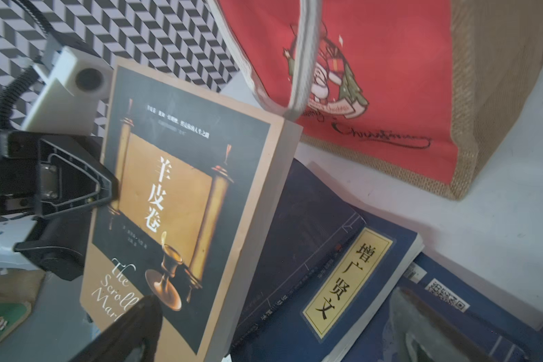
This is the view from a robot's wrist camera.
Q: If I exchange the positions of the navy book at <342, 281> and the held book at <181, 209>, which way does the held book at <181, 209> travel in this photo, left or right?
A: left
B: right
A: B
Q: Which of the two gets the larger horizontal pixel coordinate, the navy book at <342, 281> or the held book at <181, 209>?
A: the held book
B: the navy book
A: B
